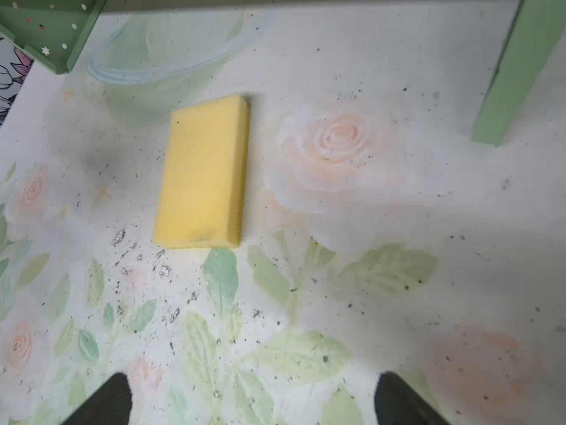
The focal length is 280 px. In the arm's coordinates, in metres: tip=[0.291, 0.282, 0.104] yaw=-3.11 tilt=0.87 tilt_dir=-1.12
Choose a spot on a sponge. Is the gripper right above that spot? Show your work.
Sponge: at (204, 171)
Spot straight below the gripper: (318, 357)
Gap right in the image ≈ -0.076 m
Gap up in the image ≈ 0.126 m
Image right, in the arm's axes = (cos(yaw), sin(yaw)) = (cos(-3.11), sin(-3.11)) = (-1.000, -0.032)
Image up, in the arm's axes = (-sin(yaw), cos(yaw)) = (0.032, -1.000)
Move = gap right × image right + gap up × image up = -0.076 × (-1.000, -0.032) + 0.126 × (0.032, -1.000) = (0.080, -0.124) m
Target = tip + move = (0.291, 0.282) + (0.080, -0.124) = (0.371, 0.158) m
Distance to move = √(0.080² + (-0.124)²) = 0.148 m
Lined up (within 0.02 m)? 0.148 ≥ 0.02, so no
